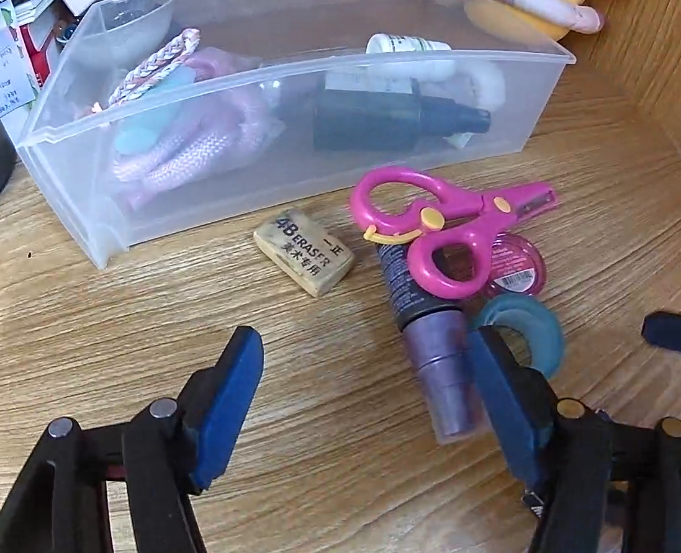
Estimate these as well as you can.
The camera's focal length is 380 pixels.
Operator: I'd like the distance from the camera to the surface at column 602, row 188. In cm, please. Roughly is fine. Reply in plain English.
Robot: The camera sees the surface at column 602, row 188 at a depth of 20 cm.
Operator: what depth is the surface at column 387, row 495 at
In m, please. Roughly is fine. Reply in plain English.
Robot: In camera coordinates, the surface at column 387, row 495 has a depth of 0.12 m.
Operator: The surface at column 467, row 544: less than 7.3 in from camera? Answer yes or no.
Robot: Yes
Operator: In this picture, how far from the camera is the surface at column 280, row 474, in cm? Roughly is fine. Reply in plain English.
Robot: From where the picture was taken, the surface at column 280, row 474 is about 12 cm away.
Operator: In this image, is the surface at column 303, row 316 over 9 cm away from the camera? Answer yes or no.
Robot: Yes
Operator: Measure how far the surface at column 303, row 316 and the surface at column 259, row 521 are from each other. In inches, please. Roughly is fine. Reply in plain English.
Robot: The straight-line distance between the surface at column 303, row 316 and the surface at column 259, row 521 is 3 in.
